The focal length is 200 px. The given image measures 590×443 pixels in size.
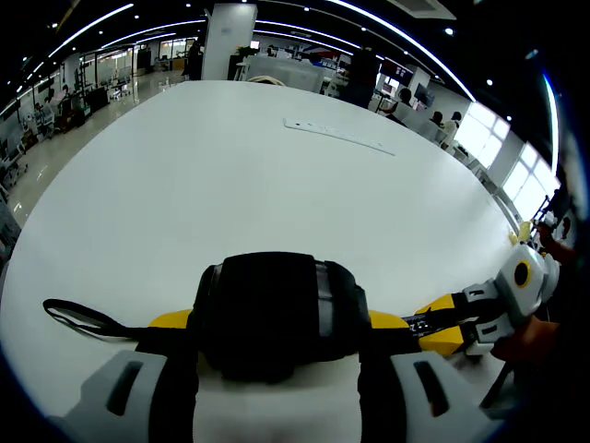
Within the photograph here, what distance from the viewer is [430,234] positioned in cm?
24.7

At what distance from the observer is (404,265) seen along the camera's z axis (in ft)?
0.634

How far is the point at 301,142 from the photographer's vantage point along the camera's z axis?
331 millimetres

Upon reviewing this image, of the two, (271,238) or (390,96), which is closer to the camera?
(271,238)

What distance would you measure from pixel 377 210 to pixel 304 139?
7.62 inches

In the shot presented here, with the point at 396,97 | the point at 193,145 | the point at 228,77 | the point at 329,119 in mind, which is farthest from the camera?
the point at 228,77

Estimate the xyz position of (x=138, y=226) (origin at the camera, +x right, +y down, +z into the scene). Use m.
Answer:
(-0.146, 0.000, 0.150)

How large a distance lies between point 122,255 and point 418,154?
809 millimetres

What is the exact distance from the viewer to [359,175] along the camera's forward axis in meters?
0.298

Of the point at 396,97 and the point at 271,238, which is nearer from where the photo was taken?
the point at 271,238

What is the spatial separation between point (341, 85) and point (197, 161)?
3154 millimetres

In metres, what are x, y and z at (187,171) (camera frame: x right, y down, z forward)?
(-0.125, -0.069, 0.215)

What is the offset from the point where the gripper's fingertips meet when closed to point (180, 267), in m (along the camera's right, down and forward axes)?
(-0.091, -0.025, 0.024)

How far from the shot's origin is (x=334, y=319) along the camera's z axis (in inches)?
2.53

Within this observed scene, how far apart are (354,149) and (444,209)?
25.0 cm

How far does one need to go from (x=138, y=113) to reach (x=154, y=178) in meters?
0.347

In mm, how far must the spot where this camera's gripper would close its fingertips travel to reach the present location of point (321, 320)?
59

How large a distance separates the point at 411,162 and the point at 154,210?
1.936 feet

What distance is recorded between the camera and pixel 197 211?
0.179 metres

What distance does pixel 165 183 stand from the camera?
19.4 cm

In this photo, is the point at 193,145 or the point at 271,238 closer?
the point at 271,238

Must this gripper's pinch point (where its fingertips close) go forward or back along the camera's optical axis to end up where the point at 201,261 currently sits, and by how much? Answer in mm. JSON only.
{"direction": "forward", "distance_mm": 32}

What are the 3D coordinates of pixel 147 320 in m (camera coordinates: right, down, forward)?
(-0.103, 0.070, 0.104)

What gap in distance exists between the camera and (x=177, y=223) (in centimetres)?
16.4

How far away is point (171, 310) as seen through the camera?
0.115 m

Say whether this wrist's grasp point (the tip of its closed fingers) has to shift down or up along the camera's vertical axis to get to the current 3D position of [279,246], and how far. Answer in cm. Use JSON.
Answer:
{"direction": "up", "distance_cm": 4.0}

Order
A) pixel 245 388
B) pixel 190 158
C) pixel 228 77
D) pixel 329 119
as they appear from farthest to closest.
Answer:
pixel 228 77
pixel 329 119
pixel 190 158
pixel 245 388
